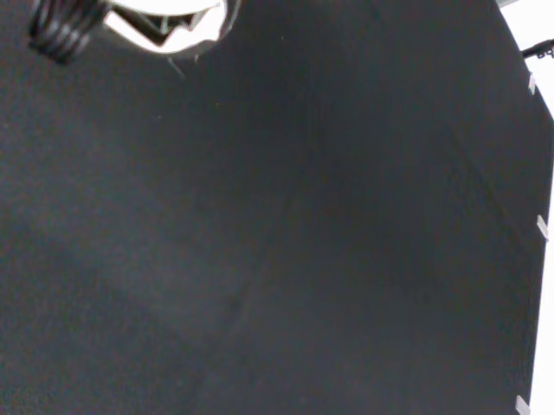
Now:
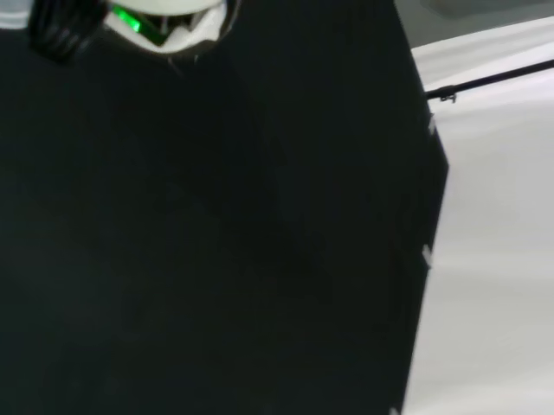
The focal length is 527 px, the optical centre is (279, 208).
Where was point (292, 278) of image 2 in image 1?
[395, 264]
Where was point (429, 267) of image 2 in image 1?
[547, 240]
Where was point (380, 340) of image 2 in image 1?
[503, 323]
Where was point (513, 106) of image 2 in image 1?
out of view
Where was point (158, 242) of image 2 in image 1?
[250, 236]
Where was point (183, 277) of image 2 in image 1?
[279, 271]
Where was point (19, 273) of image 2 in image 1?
[116, 278]
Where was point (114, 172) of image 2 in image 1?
[198, 169]
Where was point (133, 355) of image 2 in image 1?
[239, 354]
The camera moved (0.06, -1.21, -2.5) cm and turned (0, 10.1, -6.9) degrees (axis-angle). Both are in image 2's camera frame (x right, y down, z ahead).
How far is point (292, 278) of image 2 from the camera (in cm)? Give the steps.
Match in image 1: (395, 264)
Lens distortion: small
Without the rotation = (395, 264) rotated by (0, -10.1, 6.9) degrees = (293, 271)
Parallax in y = 271 - 278 = -7 px, too small to triangulate
Depth ≈ 55.9 cm
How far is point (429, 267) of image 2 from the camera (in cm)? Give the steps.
Match in image 1: (547, 240)
Lens distortion: small
Without the rotation = (547, 240) rotated by (0, -10.1, 6.9) degrees = (434, 262)
Parallax in x = 434 - 429 = 5 px, too small to triangulate
Depth ≈ 99.2 cm
